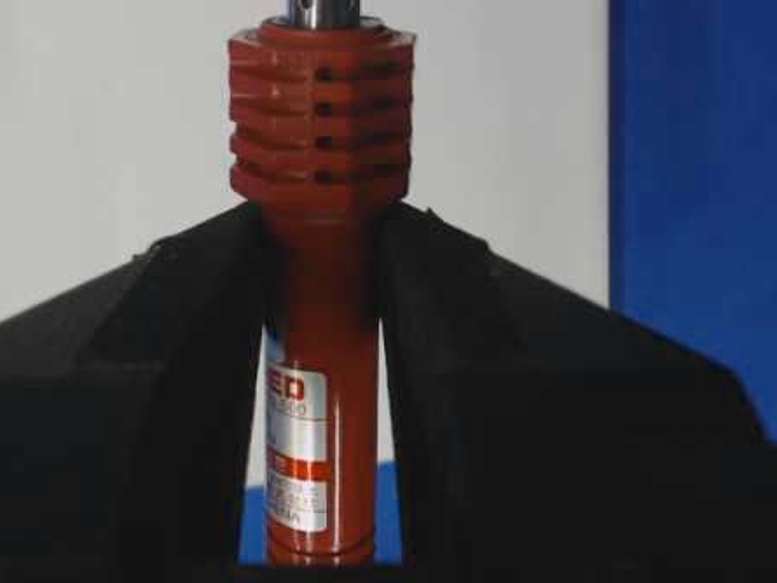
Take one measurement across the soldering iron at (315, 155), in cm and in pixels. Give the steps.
Real size ≈ 2.4 cm
Edges: (233, 155), (409, 155)
Apparent size = 409 − 233 = 176 px
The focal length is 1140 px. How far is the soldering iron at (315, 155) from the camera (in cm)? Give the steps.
Distance = focal length × real size ÷ apparent size = 1140 × 2.4 ÷ 176 = 15.5 cm
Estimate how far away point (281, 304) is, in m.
0.15
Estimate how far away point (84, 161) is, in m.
0.31
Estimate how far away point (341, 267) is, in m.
0.15
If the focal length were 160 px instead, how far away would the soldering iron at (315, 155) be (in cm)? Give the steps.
Distance = focal length × real size ÷ apparent size = 160 × 2.4 ÷ 176 = 2.2 cm
